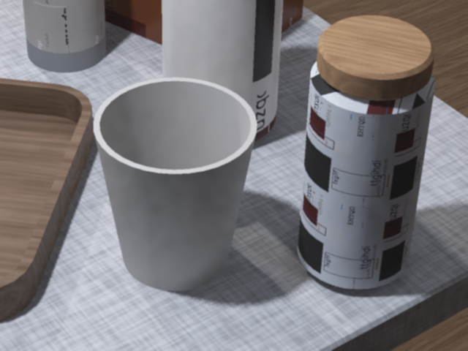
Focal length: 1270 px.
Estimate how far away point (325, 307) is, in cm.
65.4
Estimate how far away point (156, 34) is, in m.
0.844
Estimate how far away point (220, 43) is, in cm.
70.4
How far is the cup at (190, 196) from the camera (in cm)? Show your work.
Actual span ≈ 10.9 cm
Opposite edges: (164, 78), (210, 282)
Apparent span = √((210 - 164)² + (282 - 78)²) = 209 px
Distance = focal length × actual span / apparent span = 1270 × 10.9 / 209 = 66.2 cm
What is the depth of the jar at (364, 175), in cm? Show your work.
Actual span ≈ 14.2 cm
Opposite edges: (356, 288), (377, 15)
Apparent span = √((377 - 356)² + (288 - 15)²) = 274 px
Distance = focal length × actual span / apparent span = 1270 × 14.2 / 274 = 65.8 cm
